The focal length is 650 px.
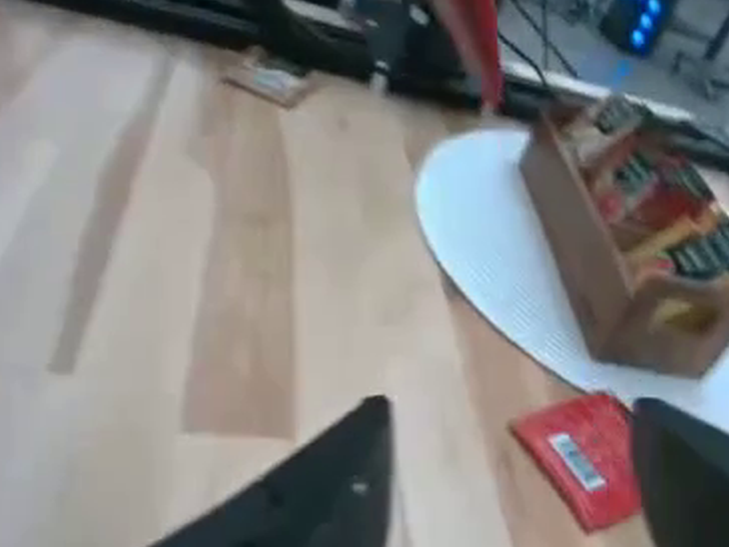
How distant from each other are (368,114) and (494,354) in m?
0.273

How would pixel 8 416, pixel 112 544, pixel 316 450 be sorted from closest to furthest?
1. pixel 316 450
2. pixel 112 544
3. pixel 8 416

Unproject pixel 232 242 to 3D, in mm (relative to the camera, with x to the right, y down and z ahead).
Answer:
(-71, -16, 369)

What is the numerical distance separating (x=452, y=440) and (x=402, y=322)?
0.259 feet

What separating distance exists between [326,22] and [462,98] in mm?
147

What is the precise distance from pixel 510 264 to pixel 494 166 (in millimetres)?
136

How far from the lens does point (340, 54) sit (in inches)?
22.91

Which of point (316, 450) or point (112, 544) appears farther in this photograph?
point (112, 544)

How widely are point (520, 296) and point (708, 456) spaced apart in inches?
12.81

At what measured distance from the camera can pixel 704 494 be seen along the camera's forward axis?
7.5cm

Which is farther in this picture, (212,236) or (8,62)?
(8,62)

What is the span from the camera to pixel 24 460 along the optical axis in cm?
24.2

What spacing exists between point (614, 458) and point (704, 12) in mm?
4986

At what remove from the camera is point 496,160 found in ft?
1.777

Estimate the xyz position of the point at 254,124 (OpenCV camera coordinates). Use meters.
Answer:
(-0.076, -0.105, 0.483)

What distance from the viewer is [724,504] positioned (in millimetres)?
70

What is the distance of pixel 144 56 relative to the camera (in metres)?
0.521

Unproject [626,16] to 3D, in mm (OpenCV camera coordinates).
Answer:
(1867, -1837, 4519)

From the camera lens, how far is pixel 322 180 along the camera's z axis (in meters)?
0.446

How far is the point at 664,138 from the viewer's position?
1.461ft

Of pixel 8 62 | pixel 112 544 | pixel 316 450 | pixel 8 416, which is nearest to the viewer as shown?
pixel 316 450

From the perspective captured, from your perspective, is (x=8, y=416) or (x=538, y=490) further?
(x=538, y=490)

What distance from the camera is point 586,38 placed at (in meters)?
4.391
